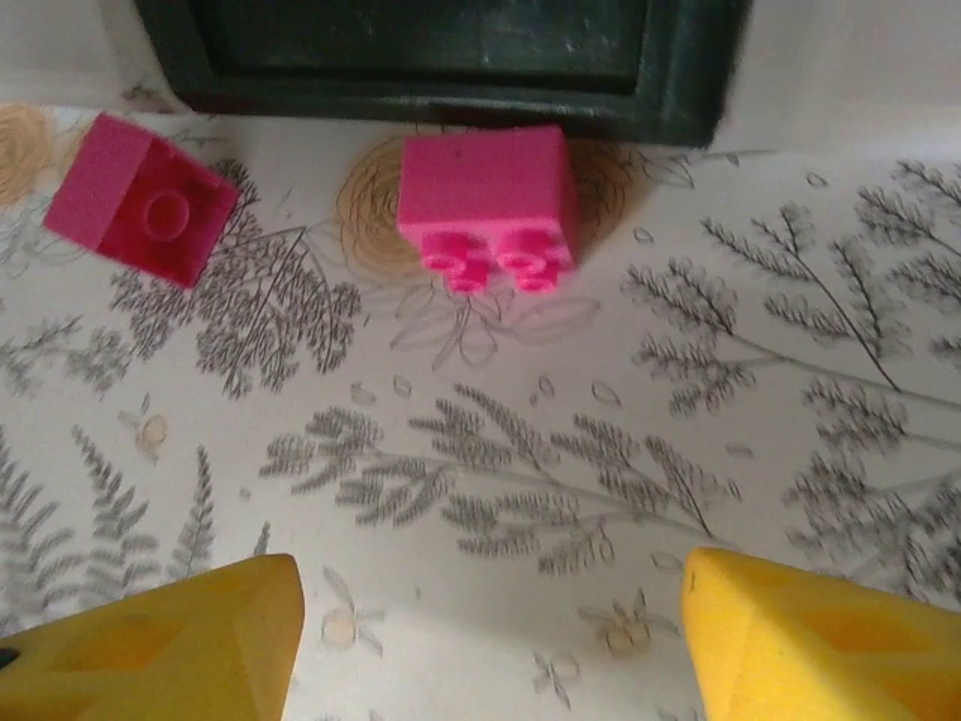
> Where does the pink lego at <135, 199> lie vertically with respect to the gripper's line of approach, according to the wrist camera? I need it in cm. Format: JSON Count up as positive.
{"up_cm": 4.8}
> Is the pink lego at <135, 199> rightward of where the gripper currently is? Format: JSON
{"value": false}
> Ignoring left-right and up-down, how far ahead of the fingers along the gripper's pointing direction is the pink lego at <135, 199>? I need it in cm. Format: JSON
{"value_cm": 7.1}
